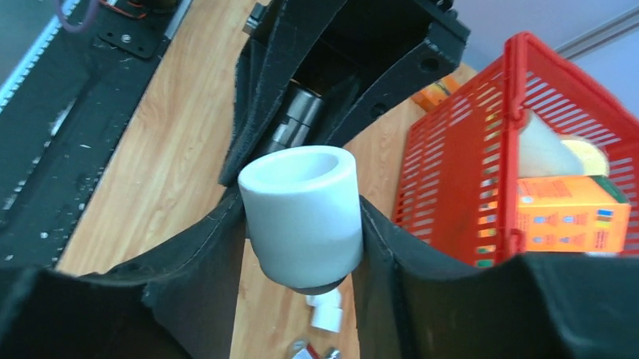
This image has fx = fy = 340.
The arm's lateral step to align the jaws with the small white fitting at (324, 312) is 4.1 cm to the right.
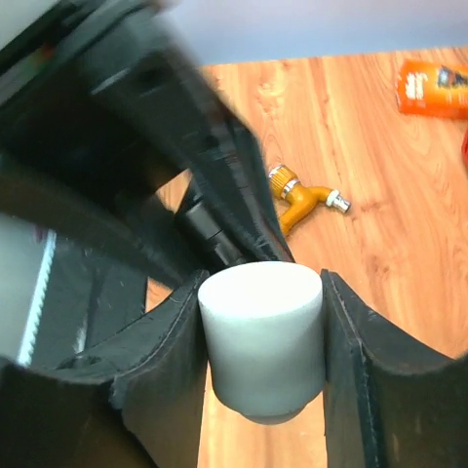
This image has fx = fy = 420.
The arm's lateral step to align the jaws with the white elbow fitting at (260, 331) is 0.5 cm to the right.
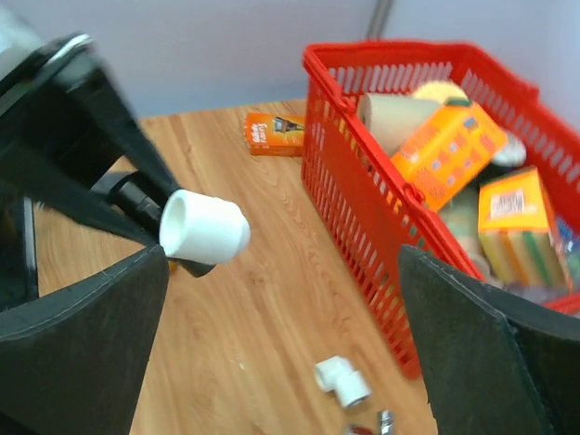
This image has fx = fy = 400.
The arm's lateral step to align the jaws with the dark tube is 8.5 cm to the left.
